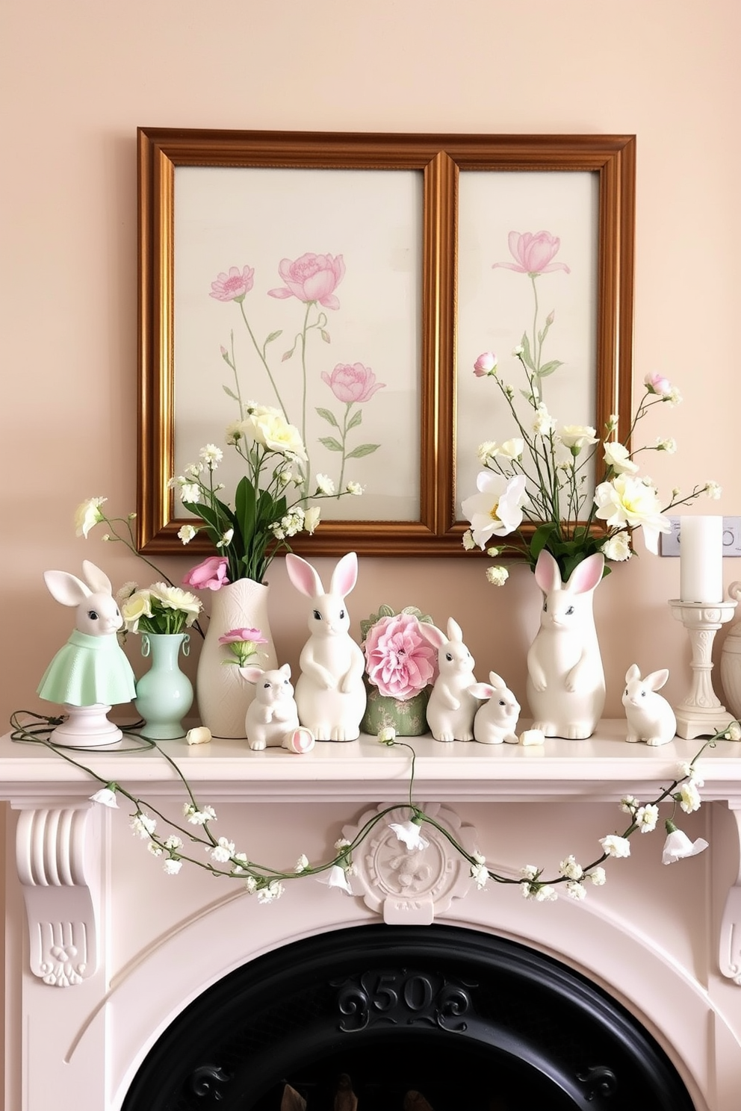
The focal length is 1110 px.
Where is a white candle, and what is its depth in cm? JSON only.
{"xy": [701, 559], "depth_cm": 159.2}
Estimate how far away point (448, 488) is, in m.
1.707
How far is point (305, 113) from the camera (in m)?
1.710
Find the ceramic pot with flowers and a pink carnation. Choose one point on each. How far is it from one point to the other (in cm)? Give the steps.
Ceramic pot with flowers: at (231, 653), depth: about 158.3 cm
Pink carnation: at (399, 657), depth: about 156.0 cm
Gap across the image: about 23.8 cm
Depth gap = 158.3 - 156.0 = 2.3 cm
Straight-line distance = sqrt(gap across the image^2 + depth gap^2) = sqrt(23.8^2 + 2.3^2) = 23.9 cm
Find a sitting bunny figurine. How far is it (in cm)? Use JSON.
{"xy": [567, 651], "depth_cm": 158.1}
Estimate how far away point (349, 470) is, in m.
1.709
